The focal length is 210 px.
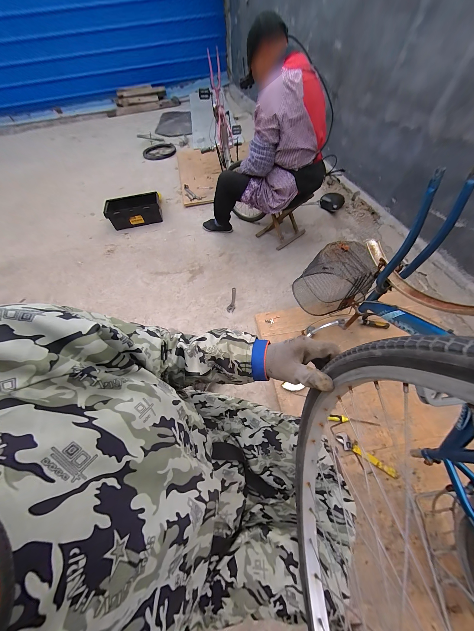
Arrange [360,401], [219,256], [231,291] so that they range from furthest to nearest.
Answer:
[219,256]
[231,291]
[360,401]

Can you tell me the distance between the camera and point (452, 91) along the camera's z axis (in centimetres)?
109.3

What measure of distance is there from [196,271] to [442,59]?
1.776 metres

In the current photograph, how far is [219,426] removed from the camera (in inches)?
20.36

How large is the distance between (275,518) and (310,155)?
4.832ft

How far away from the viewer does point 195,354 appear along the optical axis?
1.258 feet

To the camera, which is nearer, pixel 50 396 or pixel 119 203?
pixel 50 396

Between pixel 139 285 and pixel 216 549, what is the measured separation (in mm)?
1373

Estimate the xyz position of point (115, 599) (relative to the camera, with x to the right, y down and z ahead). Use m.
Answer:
(-0.078, 0.182, 0.132)

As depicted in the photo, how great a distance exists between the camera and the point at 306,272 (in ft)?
3.415

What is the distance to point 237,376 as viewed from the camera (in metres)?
0.364

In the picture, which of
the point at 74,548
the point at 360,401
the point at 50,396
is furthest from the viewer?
the point at 360,401

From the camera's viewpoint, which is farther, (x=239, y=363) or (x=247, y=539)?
(x=247, y=539)

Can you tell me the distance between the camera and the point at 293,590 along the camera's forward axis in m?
0.370

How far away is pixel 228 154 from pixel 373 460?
251.4 cm

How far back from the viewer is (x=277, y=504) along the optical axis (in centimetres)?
49.9

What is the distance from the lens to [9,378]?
16.4 centimetres

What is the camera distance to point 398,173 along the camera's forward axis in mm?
1420

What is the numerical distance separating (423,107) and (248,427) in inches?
77.34

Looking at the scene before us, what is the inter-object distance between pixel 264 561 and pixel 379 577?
23.49 inches

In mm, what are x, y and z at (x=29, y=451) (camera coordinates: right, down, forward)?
(-140, 92, 139)

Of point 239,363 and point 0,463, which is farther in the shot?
point 239,363

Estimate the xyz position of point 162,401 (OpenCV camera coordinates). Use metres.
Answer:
(-0.091, 0.106, 0.254)
